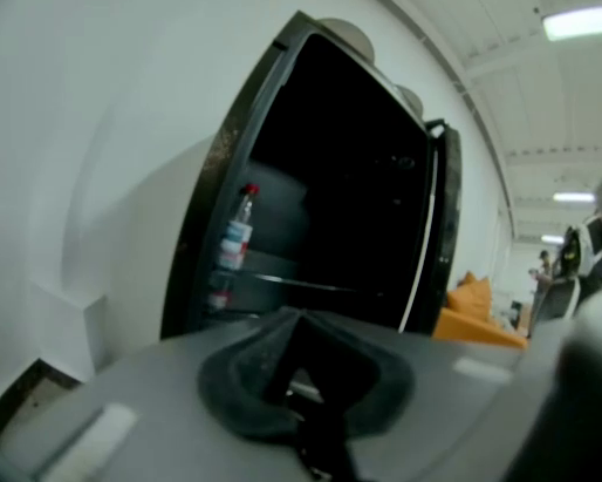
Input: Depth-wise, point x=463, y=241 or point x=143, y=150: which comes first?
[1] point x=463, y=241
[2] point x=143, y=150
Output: 2
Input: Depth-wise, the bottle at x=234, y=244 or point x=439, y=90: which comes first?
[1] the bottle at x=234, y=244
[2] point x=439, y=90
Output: 1
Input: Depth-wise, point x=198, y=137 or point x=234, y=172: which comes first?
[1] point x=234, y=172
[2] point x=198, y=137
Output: 1
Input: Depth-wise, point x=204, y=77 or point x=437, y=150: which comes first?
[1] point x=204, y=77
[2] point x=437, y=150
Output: 2
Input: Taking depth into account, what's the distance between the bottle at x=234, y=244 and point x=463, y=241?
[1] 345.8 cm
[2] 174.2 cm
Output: 2
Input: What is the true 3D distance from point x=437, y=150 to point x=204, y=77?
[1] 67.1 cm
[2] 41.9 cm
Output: 1
